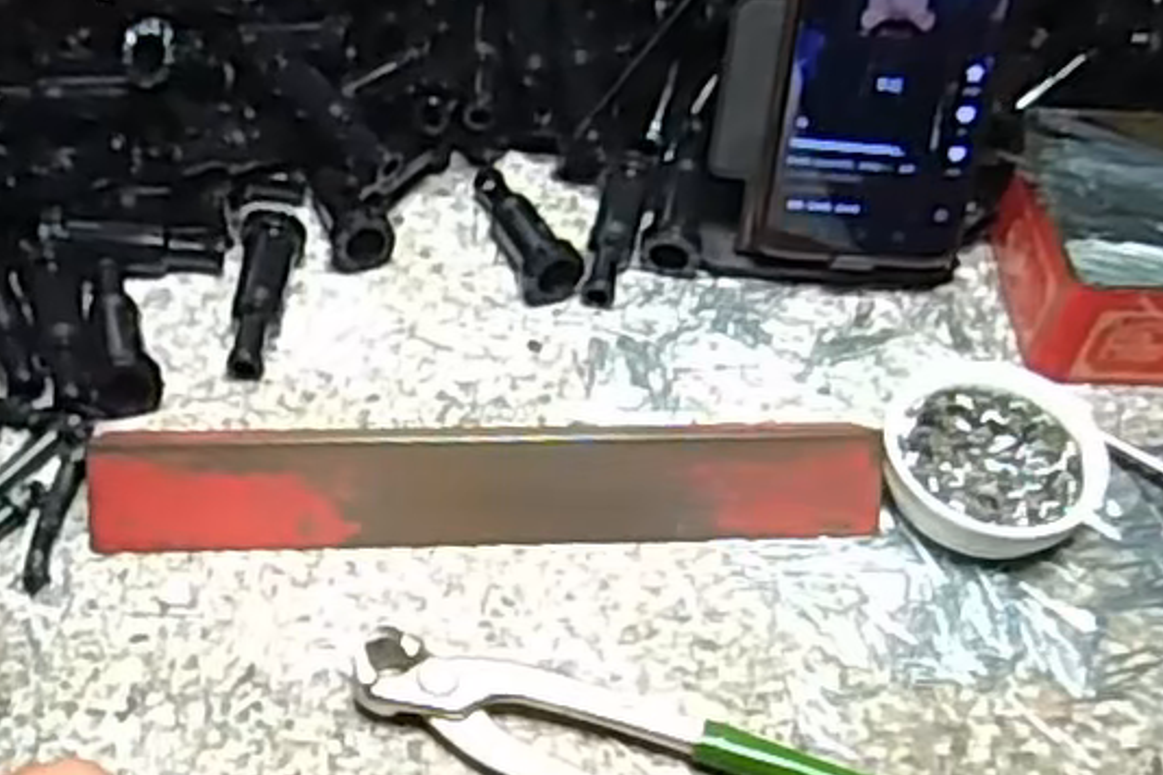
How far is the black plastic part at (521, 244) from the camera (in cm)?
53.4
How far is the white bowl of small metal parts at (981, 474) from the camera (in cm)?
47.1
